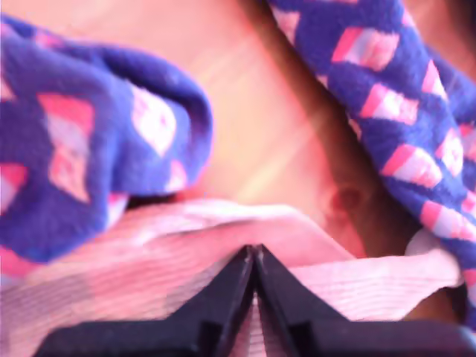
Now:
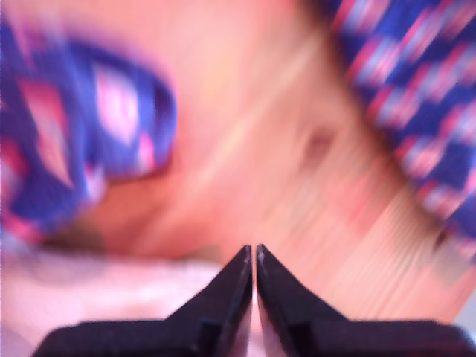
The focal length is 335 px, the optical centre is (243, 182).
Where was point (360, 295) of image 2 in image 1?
out of view
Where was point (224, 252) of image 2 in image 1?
hidden
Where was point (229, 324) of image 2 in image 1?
on the gripper
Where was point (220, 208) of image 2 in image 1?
hidden
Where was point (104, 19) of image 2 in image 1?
[113, 39]
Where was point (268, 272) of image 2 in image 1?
on the gripper
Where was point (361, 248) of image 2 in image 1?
hidden
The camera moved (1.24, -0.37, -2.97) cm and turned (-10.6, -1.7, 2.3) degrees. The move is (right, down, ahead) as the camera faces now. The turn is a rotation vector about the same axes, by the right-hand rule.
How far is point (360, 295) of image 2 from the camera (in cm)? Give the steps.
In image 1: out of view, so can't triangulate
Depth ≈ 19.0 cm
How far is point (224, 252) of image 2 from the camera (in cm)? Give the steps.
In image 1: hidden, so can't triangulate
Depth ≈ 16.7 cm
